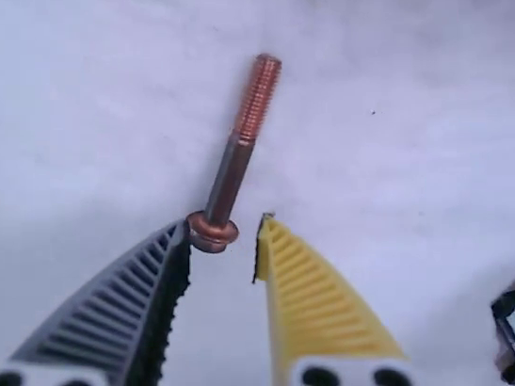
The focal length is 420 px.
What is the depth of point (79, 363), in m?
0.079
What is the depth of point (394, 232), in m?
0.190
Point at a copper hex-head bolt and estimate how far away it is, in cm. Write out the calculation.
Location: (212, 228)
Opposite edges: (206, 252), (256, 58)
Apparent size = √((256 − 206)² + (252 − 58)²) = 200 px
Physical size ≈ 7.4 cm
Distance = focal length × physical size ÷ apparent size = 420 × 7.4 ÷ 200 = 15.5 cm
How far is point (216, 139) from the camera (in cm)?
16.4
